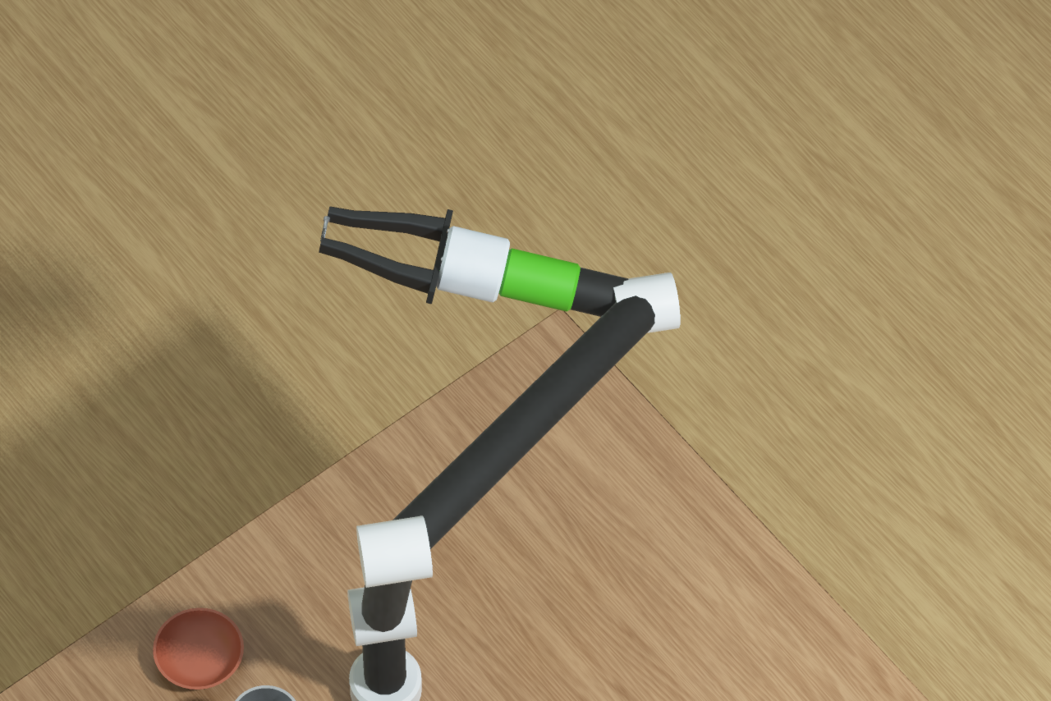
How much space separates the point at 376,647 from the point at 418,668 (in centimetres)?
12.0

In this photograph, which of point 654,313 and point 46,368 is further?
point 46,368

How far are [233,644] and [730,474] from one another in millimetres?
1119

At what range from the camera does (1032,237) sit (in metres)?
5.407

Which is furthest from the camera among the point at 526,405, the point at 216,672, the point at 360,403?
the point at 360,403

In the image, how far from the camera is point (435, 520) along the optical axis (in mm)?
3768

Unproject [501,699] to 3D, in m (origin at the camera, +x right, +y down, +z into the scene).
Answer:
(-0.025, 0.355, 4.248)

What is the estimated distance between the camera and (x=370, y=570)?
12.211 ft

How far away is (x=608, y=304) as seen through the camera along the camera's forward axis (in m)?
4.087

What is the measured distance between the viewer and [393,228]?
411.0 cm

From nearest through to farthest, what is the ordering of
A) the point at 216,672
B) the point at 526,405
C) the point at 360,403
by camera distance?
1. the point at 526,405
2. the point at 216,672
3. the point at 360,403

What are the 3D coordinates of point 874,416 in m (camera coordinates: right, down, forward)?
(0.439, 0.083, 5.271)

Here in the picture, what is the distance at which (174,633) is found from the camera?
427.3 centimetres

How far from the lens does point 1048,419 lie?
207.51 inches

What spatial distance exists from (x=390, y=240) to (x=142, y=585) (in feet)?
1.906

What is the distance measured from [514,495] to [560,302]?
1.135ft

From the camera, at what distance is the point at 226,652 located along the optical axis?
13.999 feet

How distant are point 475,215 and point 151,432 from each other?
1.699ft

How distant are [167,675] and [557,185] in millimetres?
1377

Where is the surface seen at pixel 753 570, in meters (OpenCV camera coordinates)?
(0.235, 0.227, 4.325)

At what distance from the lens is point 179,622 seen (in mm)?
4274

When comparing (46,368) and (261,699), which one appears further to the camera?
(46,368)
